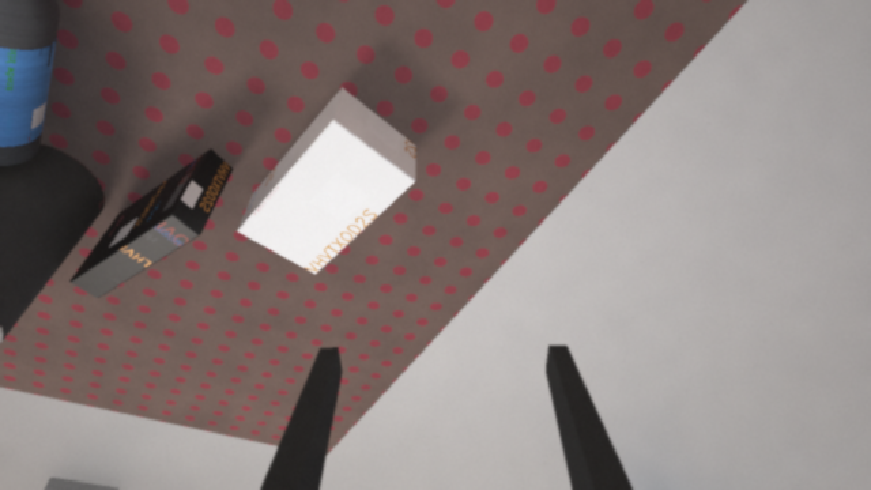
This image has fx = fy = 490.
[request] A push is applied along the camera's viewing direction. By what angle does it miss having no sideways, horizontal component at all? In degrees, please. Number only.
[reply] 42
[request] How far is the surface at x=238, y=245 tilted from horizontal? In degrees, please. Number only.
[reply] 0
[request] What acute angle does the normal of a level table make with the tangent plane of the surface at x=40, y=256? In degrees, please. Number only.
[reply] 0
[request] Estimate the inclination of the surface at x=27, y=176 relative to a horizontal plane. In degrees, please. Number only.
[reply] 90
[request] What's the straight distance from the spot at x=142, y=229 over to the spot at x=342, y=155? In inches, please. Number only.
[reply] 5
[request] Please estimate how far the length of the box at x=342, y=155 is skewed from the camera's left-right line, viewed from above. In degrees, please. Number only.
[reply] 47
